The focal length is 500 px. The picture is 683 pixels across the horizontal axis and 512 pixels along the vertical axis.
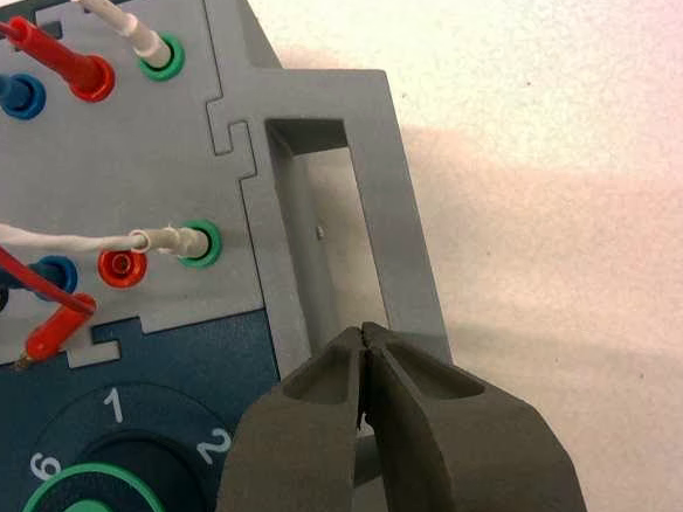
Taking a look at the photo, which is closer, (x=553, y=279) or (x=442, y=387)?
(x=442, y=387)

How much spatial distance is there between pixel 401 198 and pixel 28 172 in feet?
0.368

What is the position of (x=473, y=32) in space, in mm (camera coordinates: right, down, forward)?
(59, -100, 223)

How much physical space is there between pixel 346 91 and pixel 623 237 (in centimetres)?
14.6

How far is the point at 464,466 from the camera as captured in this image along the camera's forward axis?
0.071 m

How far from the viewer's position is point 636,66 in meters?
0.216

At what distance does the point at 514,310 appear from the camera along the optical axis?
0.216 meters

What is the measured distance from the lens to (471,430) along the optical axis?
0.256 feet

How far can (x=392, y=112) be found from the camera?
137 mm

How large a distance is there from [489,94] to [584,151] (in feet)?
0.157

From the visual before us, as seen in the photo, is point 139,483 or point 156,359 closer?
point 139,483

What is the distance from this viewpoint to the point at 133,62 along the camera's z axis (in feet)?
0.476

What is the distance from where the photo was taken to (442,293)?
21.9 centimetres

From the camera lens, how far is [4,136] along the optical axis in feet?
0.489

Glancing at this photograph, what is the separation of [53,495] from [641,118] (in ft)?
0.827

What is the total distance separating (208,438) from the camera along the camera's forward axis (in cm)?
13.9

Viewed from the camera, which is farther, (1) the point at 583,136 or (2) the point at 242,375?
(1) the point at 583,136

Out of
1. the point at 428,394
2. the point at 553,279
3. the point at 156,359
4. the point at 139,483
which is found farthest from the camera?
the point at 553,279

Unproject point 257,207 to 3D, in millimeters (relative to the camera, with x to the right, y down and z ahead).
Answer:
(-23, -14, 139)

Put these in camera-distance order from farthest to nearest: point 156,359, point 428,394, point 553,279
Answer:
1. point 553,279
2. point 156,359
3. point 428,394

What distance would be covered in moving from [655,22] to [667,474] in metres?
0.192

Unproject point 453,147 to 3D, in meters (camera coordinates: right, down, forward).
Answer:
(0.050, -0.048, 0.222)

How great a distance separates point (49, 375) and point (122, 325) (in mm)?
27
